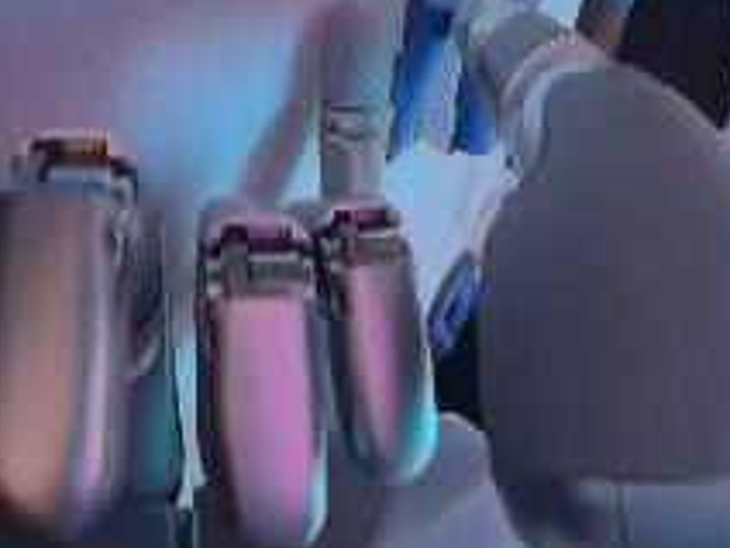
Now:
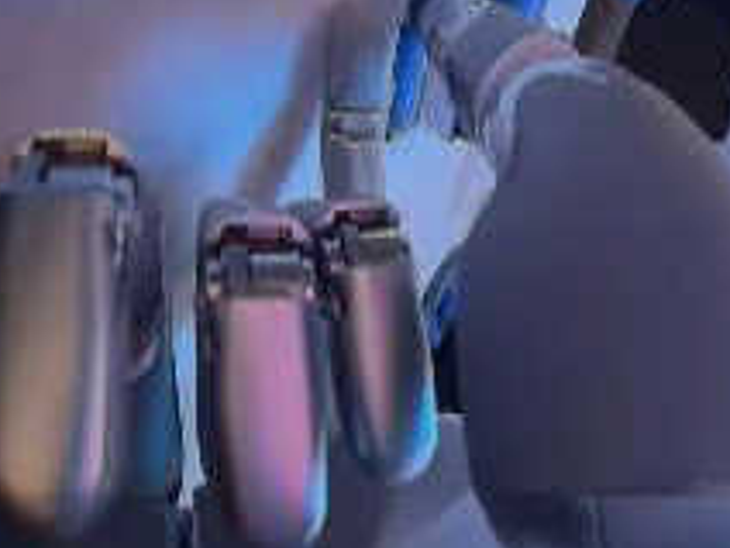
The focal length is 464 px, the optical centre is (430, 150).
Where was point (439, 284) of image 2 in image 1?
[449, 286]
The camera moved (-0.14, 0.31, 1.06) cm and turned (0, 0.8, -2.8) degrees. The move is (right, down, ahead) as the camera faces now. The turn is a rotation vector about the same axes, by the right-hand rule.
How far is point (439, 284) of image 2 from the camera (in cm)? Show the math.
Match in image 1: (449, 286)
Lens distortion: too large to triangulate
Depth by eye ≈ 34.3 cm
